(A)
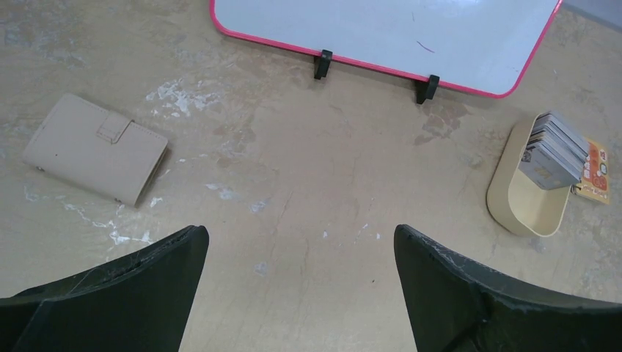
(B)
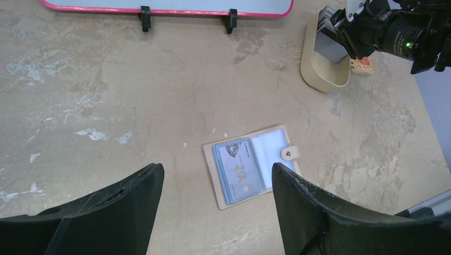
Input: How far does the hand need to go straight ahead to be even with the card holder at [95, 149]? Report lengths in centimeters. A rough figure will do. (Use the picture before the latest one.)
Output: The card holder at [95, 149] is 14 cm ahead.
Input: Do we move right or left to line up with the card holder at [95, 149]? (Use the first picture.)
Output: Left for the card holder at [95, 149].
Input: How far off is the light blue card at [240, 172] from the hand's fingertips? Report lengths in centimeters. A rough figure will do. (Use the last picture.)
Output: The fingertips are 23 cm from the light blue card at [240, 172].
